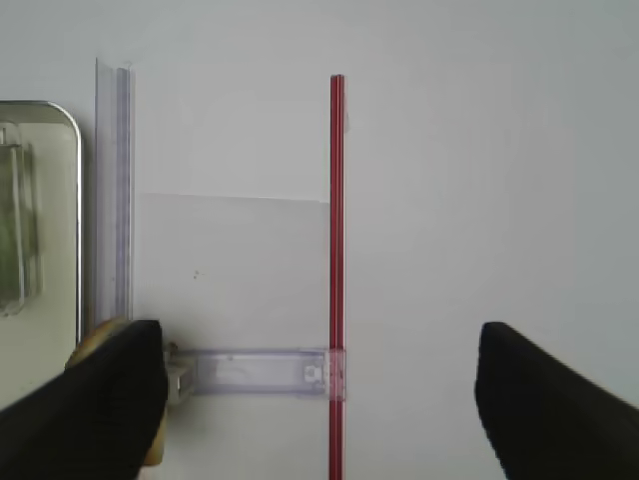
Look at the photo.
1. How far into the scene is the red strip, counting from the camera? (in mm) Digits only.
375
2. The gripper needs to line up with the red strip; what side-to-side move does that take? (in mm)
right by 12
